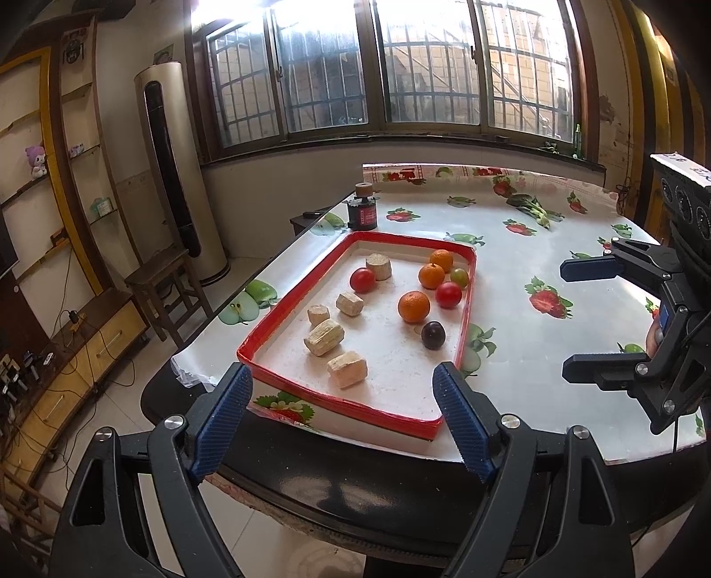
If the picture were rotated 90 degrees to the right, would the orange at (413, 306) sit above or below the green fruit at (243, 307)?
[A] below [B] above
A
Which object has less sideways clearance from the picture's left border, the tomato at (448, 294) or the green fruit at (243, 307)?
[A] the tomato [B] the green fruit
B
